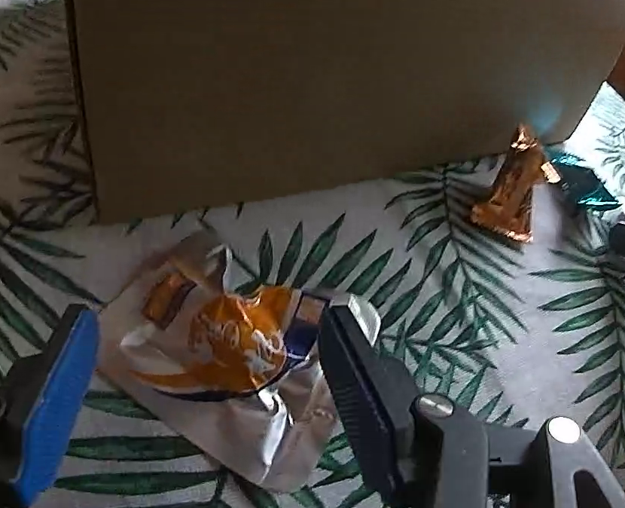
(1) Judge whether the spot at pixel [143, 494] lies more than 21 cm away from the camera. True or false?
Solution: False.
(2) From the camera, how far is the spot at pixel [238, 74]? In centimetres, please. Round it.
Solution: 13 cm.
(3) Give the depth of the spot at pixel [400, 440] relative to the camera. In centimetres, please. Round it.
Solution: 8 cm.
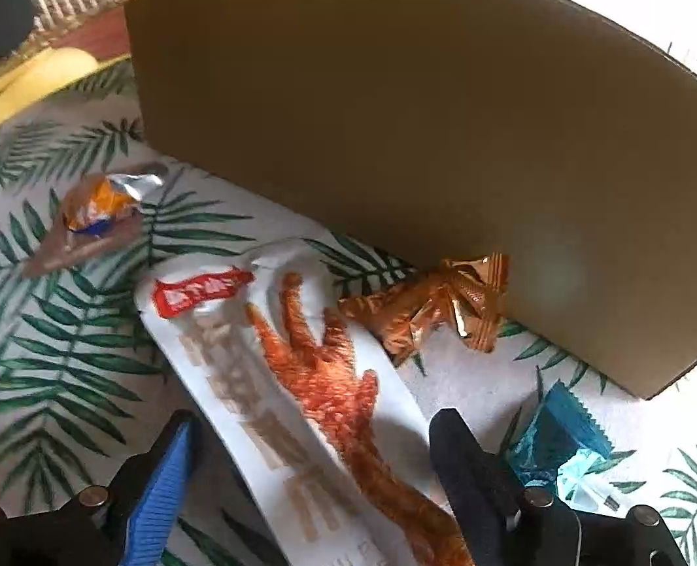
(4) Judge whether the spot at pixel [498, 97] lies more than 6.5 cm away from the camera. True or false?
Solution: True.
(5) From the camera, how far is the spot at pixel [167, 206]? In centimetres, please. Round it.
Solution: 18 cm.
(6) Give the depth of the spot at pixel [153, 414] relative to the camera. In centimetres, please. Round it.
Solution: 12 cm.
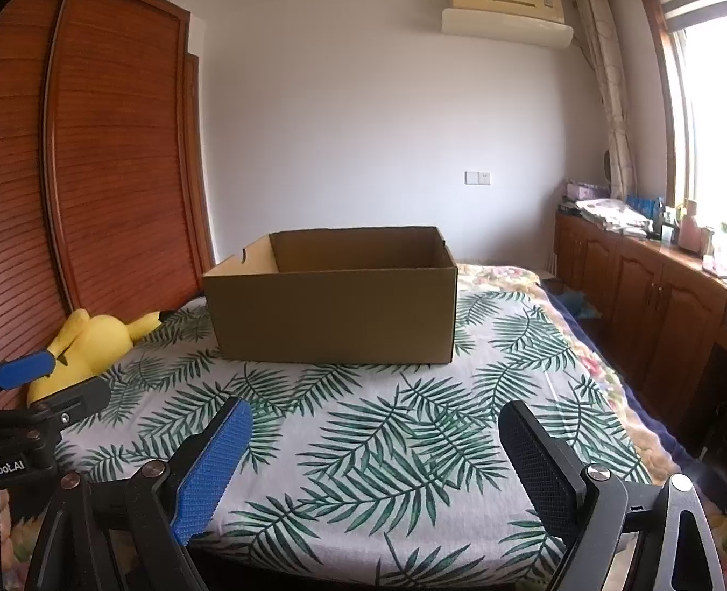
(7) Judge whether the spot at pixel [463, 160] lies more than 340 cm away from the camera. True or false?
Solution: False.
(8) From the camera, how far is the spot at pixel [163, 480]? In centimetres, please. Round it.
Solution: 6 cm.
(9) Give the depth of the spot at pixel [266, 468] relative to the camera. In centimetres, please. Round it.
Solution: 25 cm.
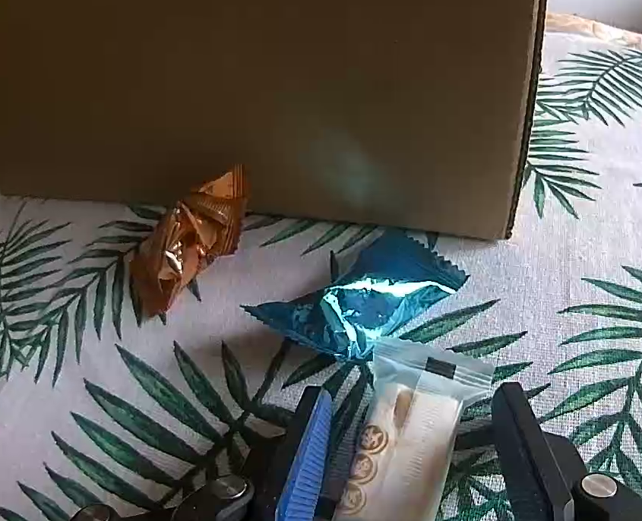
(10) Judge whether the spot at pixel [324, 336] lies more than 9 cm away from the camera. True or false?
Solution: True.
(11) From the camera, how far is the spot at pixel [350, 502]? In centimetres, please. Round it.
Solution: 9 cm.
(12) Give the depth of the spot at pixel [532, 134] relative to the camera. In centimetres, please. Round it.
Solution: 20 cm.
